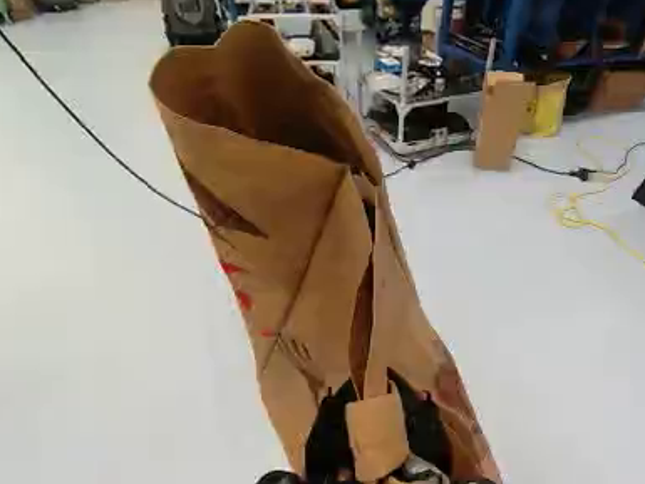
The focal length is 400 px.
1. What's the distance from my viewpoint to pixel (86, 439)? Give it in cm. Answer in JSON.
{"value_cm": 109.6}
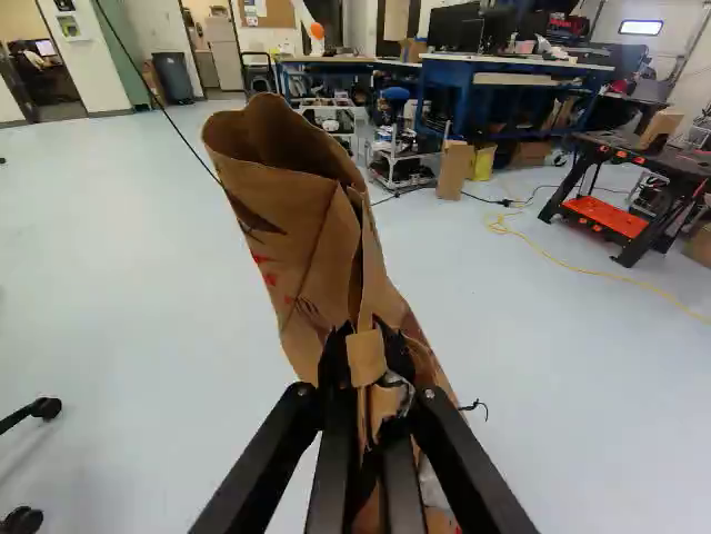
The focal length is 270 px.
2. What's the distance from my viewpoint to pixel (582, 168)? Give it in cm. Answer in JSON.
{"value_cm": 192.7}
